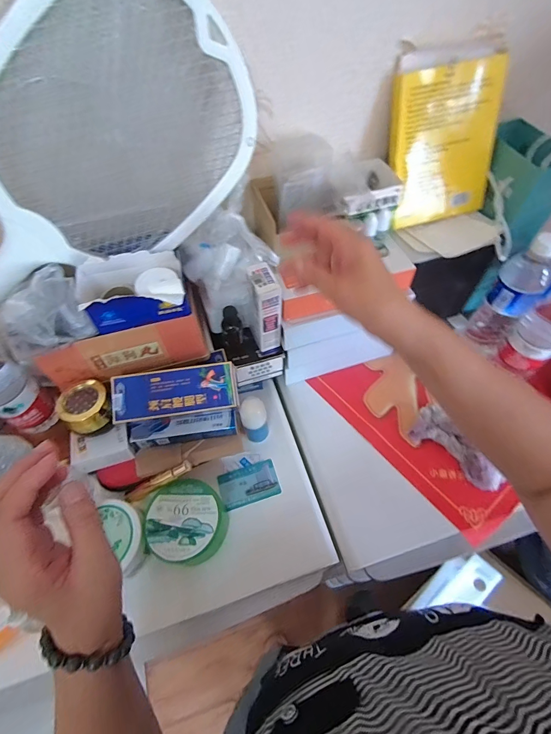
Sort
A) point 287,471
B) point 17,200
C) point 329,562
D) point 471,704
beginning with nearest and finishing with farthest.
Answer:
point 471,704, point 17,200, point 329,562, point 287,471

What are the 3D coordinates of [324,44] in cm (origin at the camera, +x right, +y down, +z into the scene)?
(5.5, -35.7, 38.2)

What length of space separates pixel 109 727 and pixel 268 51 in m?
0.638

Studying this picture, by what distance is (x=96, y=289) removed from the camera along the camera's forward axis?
420 millimetres

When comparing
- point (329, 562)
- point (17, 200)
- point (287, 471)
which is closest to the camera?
point (17, 200)

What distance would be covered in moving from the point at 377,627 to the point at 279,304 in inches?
14.59

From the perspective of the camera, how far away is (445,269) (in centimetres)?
55.5

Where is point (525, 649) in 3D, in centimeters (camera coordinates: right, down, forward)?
(18.2, 20.6, 25.2)

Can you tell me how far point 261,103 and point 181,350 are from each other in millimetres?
314

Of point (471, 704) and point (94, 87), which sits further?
point (94, 87)

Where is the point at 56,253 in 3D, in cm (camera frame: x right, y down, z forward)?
(-24.6, -12.8, 38.7)

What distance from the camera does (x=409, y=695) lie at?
0.794 ft

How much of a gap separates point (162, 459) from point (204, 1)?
1.597ft

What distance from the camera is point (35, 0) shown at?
28.1 centimetres

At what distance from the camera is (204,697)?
3.796ft

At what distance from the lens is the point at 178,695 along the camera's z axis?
3.710ft

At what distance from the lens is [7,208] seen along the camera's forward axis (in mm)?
352

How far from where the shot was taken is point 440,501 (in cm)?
48.0

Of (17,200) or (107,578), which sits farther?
(17,200)

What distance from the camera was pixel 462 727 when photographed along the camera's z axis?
21.1cm

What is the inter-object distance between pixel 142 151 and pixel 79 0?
11.1 centimetres

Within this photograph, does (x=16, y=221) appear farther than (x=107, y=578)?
Yes

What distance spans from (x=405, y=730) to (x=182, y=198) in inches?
19.56
